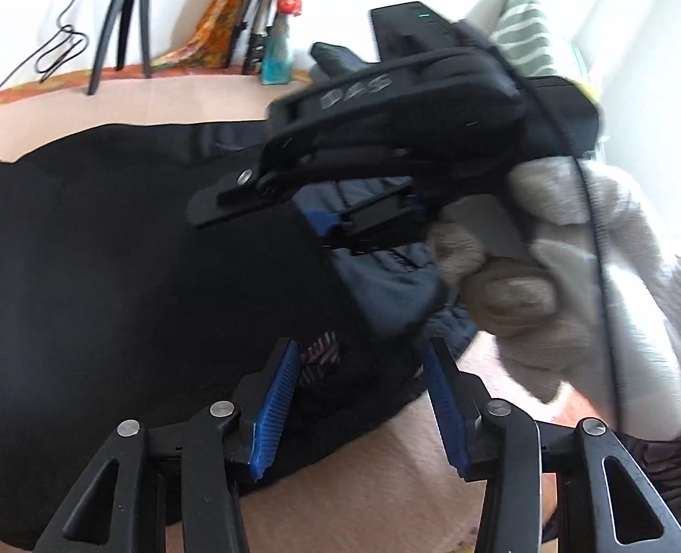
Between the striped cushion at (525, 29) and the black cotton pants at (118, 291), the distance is 844 mm.
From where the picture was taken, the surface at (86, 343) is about 113 mm away.
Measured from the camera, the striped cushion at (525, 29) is 492 mm away.
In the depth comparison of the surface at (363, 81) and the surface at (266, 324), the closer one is the surface at (363, 81).
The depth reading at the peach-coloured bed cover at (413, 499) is 126 mm.
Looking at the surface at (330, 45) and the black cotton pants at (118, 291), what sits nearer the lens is the black cotton pants at (118, 291).
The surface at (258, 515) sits 103 mm from the camera.
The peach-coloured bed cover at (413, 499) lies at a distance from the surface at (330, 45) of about 537 mm.
